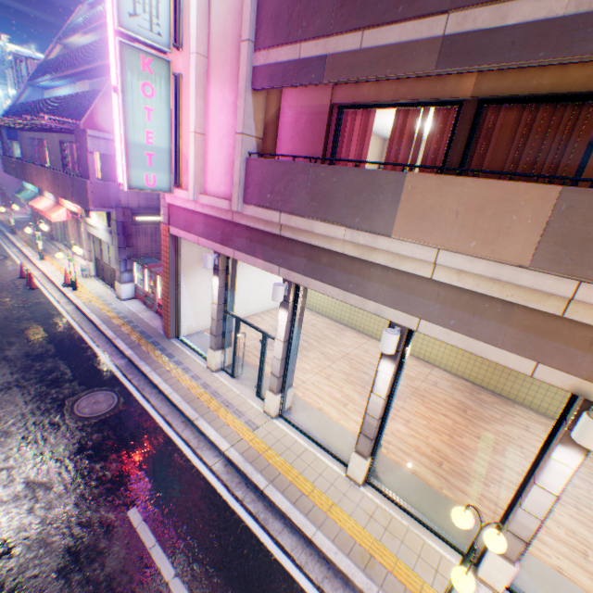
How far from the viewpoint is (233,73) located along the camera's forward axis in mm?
7082

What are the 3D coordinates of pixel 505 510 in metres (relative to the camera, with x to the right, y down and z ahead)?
(3.71, 3.81, 5.27)

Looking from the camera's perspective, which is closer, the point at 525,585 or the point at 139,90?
the point at 525,585

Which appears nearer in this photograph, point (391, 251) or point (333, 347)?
point (391, 251)

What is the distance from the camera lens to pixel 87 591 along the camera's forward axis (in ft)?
16.0

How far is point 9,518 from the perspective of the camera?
566cm

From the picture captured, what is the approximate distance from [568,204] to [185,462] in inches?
345

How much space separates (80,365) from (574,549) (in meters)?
14.1

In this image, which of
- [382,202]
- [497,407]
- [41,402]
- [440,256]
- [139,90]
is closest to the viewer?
[440,256]

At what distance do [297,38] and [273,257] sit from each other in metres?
4.36

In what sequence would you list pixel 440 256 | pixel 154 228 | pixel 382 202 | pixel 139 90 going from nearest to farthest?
pixel 440 256 < pixel 382 202 < pixel 139 90 < pixel 154 228

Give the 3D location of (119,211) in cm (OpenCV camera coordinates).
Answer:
(-781, -375, 1312)

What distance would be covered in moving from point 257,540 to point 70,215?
20.1 m

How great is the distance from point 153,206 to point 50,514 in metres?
12.2

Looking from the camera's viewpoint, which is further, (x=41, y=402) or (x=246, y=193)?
(x=41, y=402)

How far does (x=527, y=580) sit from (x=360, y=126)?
9.94 metres

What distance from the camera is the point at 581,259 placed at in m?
3.74

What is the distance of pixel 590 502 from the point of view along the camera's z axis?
753 cm

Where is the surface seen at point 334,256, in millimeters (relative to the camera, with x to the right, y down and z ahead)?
(815, -854, 6285)

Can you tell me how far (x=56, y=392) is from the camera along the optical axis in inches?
344

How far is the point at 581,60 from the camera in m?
3.48

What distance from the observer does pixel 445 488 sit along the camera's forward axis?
7324mm

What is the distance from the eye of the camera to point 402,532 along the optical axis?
6215mm
